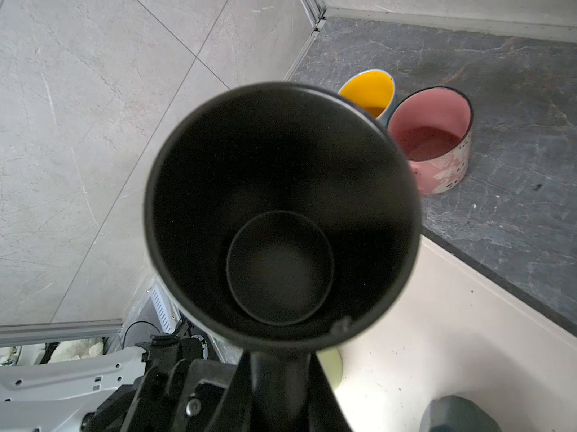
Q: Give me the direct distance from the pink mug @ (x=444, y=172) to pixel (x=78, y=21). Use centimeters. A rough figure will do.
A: 60
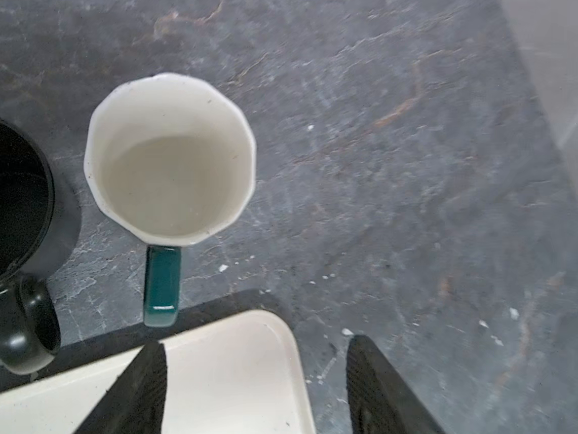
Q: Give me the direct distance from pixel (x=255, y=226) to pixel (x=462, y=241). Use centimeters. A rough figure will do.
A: 24
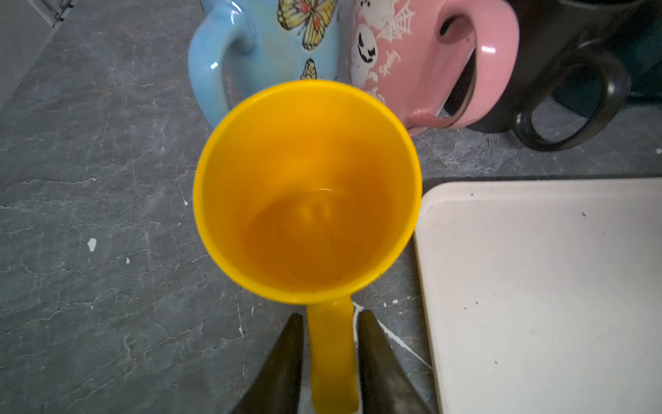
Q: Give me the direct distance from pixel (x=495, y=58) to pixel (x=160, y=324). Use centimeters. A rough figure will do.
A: 23
